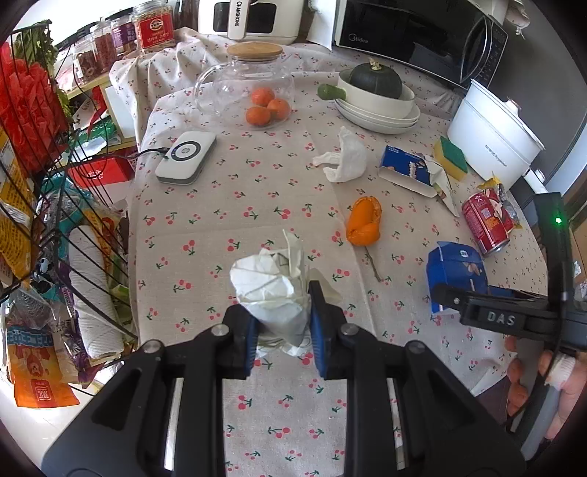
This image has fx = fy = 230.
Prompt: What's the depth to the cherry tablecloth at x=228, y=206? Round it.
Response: The camera is 24 centimetres from the cherry tablecloth at x=228, y=206.

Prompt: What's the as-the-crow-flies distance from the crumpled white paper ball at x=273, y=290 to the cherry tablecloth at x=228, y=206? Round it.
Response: It comes to 17 centimetres.

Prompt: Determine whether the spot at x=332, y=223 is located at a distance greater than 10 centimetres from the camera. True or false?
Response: True

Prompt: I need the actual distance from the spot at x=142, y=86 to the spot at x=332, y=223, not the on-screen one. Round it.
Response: They're about 49 centimetres apart.

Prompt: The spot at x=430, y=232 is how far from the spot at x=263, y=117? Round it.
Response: The distance is about 29 centimetres.

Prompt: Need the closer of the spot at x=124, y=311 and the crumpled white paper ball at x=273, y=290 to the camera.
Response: The crumpled white paper ball at x=273, y=290, I think.

